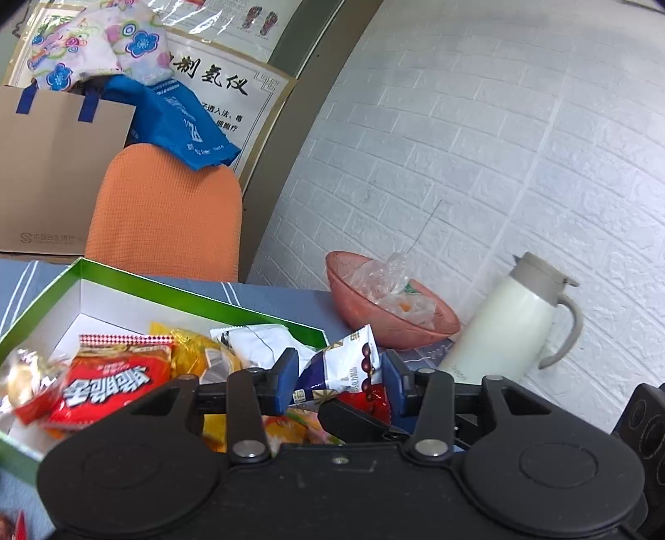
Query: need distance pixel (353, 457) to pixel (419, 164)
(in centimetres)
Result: 70.1 centimetres
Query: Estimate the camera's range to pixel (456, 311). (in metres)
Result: 0.578 metres
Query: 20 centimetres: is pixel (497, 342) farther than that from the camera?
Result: Yes
